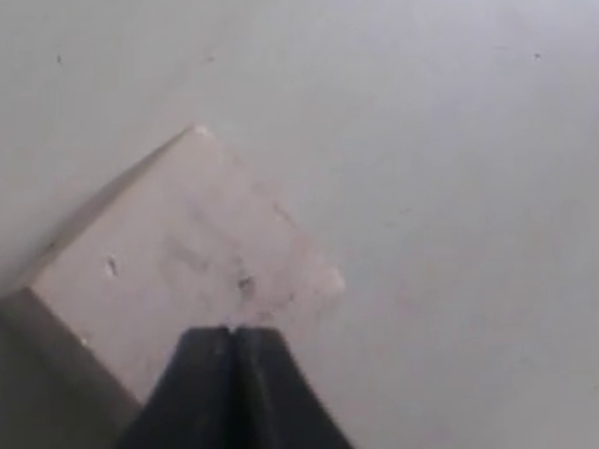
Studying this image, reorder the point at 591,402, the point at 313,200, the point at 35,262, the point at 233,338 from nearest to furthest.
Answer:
the point at 233,338
the point at 35,262
the point at 313,200
the point at 591,402

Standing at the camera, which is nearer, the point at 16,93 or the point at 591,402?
the point at 16,93

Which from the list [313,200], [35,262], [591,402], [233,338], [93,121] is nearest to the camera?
[233,338]

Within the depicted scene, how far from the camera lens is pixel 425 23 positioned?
0.227 meters

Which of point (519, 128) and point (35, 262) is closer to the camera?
point (35, 262)

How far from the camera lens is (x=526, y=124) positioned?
0.778 feet

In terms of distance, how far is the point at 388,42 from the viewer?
0.722 feet

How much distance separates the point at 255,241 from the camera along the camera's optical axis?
14.8cm

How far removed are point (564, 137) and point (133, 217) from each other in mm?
146

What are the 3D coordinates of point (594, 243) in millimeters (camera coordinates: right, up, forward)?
(79, -5, 241)

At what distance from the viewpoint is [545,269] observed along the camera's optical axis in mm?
230

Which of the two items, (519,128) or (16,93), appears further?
(519,128)

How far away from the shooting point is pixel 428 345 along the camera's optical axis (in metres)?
0.208

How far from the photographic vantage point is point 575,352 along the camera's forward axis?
0.230 metres

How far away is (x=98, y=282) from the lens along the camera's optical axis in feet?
0.439

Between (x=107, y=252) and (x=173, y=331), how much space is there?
17 millimetres

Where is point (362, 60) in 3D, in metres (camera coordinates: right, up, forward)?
(0.016, 0.041, 0.215)

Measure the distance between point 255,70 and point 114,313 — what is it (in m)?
0.085

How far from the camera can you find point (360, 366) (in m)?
0.199

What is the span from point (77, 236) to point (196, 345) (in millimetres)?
37

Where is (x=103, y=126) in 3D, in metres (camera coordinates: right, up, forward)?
(-0.041, 0.021, 0.179)

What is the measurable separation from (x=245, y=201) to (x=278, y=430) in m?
0.064

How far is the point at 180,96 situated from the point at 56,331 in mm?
71
